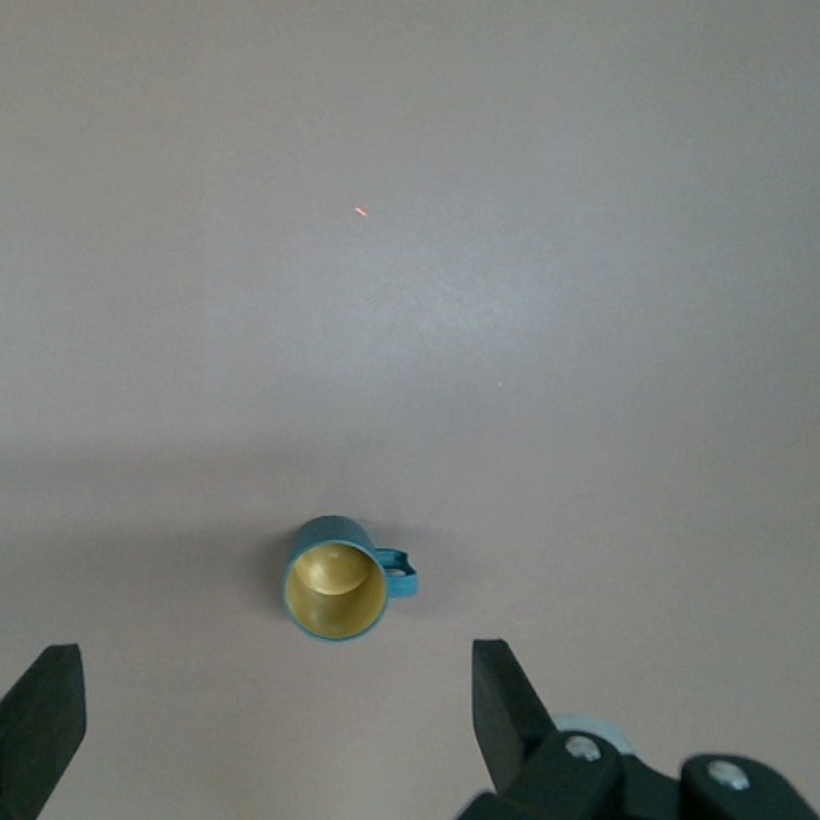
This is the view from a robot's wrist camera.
(1) Report fingertip-to-cup range. In cm, please. Number only.
Solution: 44.4
(2) Tell me which way, left or right, the TCP should go for the handle.
Solution: right
(3) Approach-axis distance from fingertips to the handle, please. In cm, please. Number only.
Solution: 38.0
